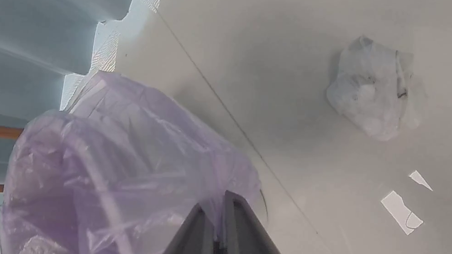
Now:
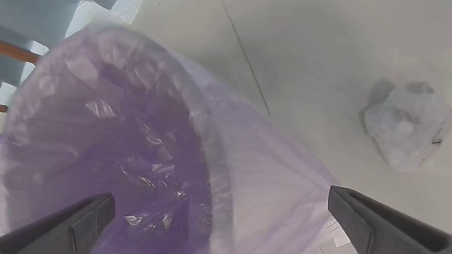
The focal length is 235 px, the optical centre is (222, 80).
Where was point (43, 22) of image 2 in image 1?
[35, 102]
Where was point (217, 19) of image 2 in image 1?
[173, 52]
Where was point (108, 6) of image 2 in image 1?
[84, 72]
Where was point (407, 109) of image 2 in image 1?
[358, 71]
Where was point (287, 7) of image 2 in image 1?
[229, 18]
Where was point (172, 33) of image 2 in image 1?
[141, 78]
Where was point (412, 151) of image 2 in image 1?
[386, 114]
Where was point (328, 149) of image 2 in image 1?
[302, 141]
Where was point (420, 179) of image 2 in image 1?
[414, 141]
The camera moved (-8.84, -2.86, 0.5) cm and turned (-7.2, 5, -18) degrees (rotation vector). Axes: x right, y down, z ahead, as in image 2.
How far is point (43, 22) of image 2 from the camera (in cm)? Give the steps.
In image 1: (35, 102)
Lens distortion: too large to triangulate
Depth ~ 45.5 cm
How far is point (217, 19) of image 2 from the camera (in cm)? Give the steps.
In image 1: (173, 52)
Lens distortion: small
With the camera's turn undone = (173, 52) rotated by (7.2, -5, 18) degrees = (166, 3)
Disparity in x = 166 - 217 = -51 px
Pixels from centre = 166 - 222 = -56 px
Depth = (focal length * move right - pixels from centre * move ahead) / disparity = (235 * (-8.84) - (-56) * 0.5) / (-51) = (-2077.4 - (-28)) / (-51) = -2049.4 / (-51) = 40.2 cm
